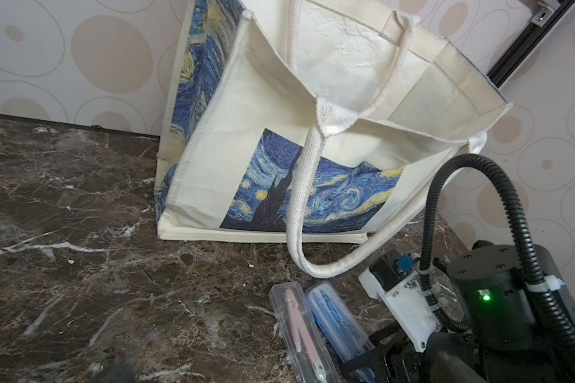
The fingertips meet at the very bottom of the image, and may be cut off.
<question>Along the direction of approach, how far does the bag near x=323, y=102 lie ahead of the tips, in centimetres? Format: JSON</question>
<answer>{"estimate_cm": 15.3}</answer>
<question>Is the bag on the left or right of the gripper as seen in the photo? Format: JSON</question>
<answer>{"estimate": "right"}</answer>
